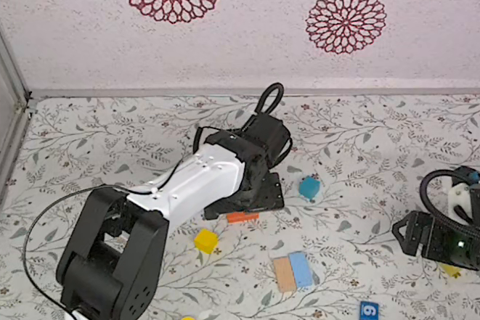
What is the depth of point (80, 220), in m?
0.571
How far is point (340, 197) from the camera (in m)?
1.065
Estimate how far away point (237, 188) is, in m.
0.721
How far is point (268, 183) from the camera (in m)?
0.908
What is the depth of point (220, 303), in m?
0.922
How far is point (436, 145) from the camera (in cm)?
114.9
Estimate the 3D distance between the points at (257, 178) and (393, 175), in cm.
43.7
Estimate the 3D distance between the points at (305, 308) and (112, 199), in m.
0.480
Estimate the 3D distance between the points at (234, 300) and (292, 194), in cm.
24.8
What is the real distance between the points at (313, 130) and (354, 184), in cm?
16.1
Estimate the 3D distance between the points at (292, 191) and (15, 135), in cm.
64.8
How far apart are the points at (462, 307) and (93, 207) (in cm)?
66.4
